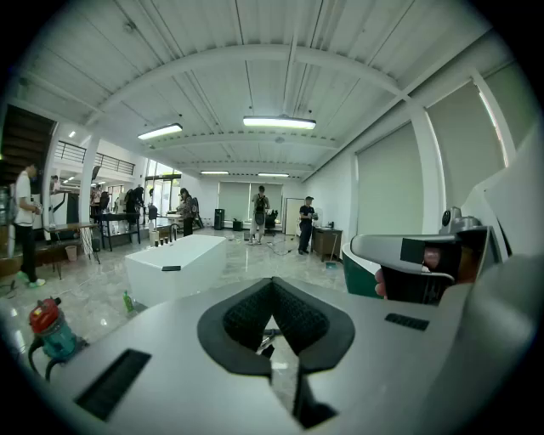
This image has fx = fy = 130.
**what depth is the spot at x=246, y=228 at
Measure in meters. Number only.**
5.88

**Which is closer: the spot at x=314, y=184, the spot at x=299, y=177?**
spot at x=314, y=184

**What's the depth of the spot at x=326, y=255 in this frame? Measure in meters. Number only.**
3.09

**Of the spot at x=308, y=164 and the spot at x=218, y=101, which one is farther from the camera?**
spot at x=308, y=164

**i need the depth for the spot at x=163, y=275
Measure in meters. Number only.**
0.89

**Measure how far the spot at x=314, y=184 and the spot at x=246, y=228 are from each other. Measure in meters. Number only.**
3.56

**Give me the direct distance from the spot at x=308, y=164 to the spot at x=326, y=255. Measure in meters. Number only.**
3.27

